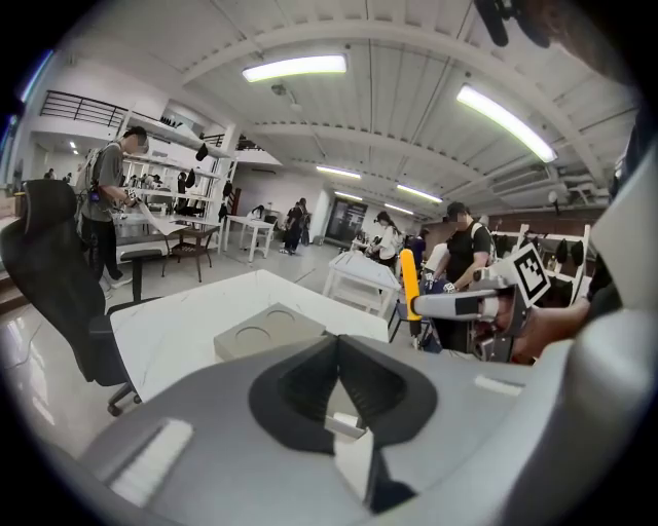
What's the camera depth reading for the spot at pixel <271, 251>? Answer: 386 centimetres
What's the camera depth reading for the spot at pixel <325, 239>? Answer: 515 centimetres
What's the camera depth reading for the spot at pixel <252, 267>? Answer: 255 centimetres
